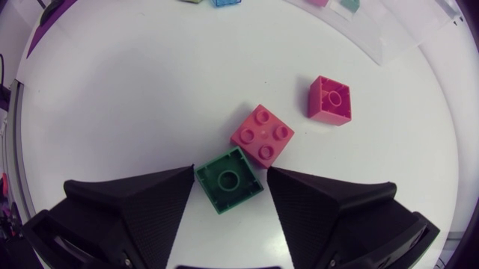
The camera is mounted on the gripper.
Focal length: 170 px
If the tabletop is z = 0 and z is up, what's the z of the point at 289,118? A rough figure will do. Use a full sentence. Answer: The point at 289,118 is 0 centimeters above the tabletop.
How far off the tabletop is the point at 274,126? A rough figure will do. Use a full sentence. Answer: Measured up from the tabletop, the point at 274,126 is at 2 centimeters.
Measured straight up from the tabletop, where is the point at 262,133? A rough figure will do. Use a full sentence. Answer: Relative to the tabletop, the height of the point at 262,133 is 2 centimeters.
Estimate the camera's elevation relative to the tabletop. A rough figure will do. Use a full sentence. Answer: The lens's height over the tabletop is 13 centimeters.
